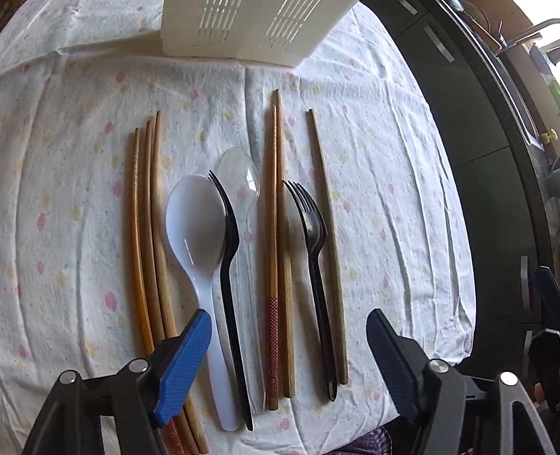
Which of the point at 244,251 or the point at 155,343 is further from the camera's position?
the point at 244,251

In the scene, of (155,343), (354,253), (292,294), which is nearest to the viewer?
(155,343)

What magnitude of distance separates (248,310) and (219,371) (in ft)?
0.149

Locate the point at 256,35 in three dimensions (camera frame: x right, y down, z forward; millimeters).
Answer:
(-21, -159, 174)

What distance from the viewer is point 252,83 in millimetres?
197

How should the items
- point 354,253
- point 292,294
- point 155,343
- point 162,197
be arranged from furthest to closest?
point 354,253 → point 292,294 → point 162,197 → point 155,343

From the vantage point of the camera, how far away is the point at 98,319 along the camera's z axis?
126 mm

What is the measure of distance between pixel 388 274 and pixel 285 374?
0.125m

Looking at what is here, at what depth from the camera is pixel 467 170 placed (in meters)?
0.499

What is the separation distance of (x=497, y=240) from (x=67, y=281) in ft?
2.359

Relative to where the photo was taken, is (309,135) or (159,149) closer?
(159,149)

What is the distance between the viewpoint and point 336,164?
0.716 feet

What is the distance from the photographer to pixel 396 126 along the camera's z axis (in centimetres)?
26.8

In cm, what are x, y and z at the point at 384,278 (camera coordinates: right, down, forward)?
(9.2, 4.4, 21.5)

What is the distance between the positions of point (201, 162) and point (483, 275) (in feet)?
2.176

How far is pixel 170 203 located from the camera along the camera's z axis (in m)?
0.149

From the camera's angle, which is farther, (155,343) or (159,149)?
(159,149)

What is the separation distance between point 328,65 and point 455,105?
0.451 metres

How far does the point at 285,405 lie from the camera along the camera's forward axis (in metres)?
0.158

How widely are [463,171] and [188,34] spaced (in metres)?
0.619

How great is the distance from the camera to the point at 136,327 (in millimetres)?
135

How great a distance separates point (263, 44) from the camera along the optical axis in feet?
0.611

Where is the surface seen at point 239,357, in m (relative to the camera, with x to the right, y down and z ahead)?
(-0.026, 0.082, 0.153)
